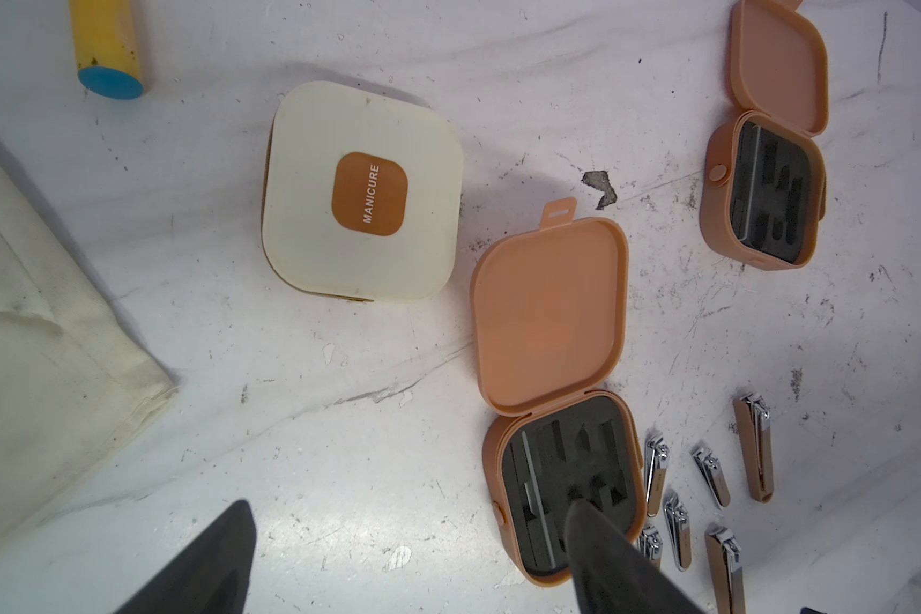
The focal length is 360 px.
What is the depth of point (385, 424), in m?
0.227
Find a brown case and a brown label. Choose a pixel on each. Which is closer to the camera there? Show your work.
Brown case: pixel (779, 54), depth ≈ 31.2 cm
Brown label: pixel (371, 184), depth ≈ 20.0 cm
Compare the depths: 20.0 < 31.2
Closer: brown label
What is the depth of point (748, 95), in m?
0.286
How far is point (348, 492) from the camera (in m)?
0.221
